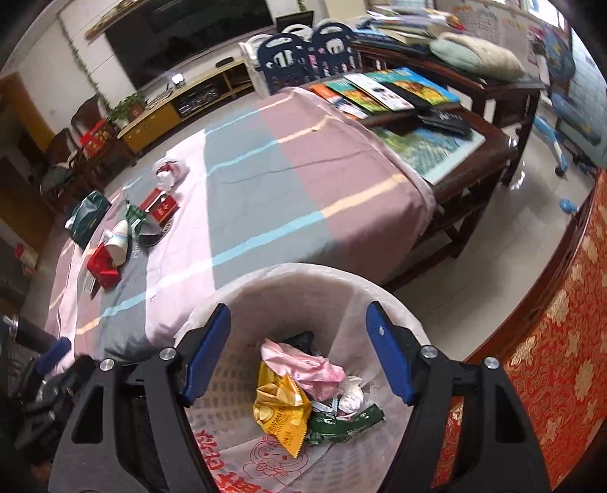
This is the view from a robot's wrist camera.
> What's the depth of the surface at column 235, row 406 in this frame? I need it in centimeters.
27.1 cm.
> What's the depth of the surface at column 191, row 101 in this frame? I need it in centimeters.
179.1 cm.
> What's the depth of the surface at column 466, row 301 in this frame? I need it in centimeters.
57.0 cm.
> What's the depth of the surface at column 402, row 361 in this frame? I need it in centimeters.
7.4 cm.
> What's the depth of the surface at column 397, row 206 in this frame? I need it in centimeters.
26.5 cm.
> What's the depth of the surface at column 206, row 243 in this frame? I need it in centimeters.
31.0 cm.
